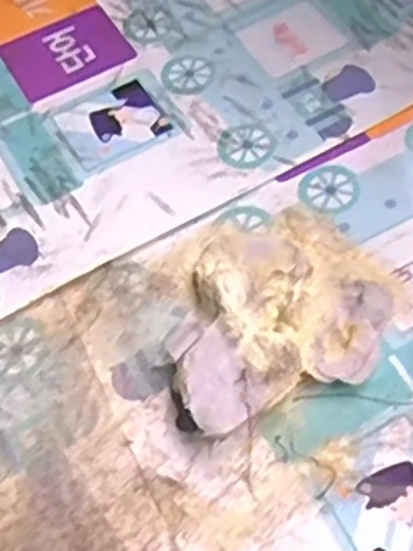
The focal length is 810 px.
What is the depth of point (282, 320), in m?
0.454
